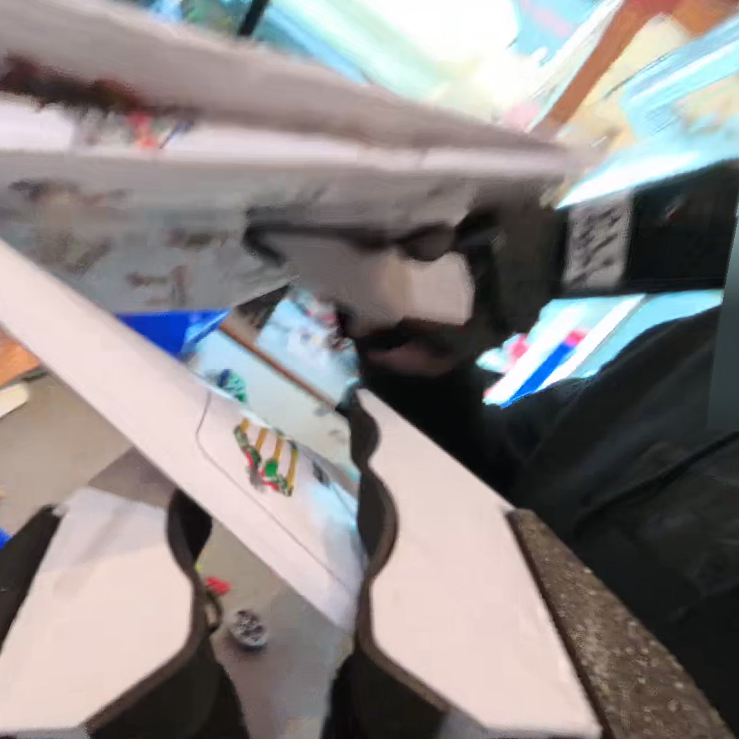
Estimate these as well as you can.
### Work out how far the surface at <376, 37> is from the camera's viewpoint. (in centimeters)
About 511.3 cm.

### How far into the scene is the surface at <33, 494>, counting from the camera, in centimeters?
About 40.5 cm.

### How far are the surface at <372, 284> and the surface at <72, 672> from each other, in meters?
About 0.159 m.

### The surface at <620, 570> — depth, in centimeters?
About 28.5 cm.

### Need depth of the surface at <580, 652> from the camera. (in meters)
About 0.070 m.

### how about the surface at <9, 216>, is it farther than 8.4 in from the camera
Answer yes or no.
No.

